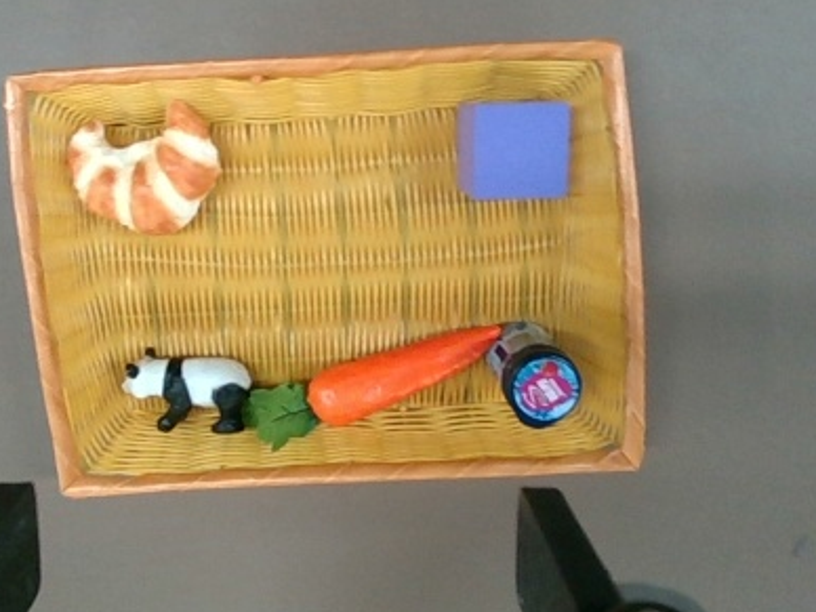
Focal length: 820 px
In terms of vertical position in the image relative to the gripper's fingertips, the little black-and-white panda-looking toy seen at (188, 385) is further up.
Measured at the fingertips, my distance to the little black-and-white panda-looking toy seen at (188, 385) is 418 mm.
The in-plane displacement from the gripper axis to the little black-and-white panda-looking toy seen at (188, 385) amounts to 88 mm left and 84 mm down.
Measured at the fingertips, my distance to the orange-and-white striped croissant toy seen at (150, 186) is 397 mm.
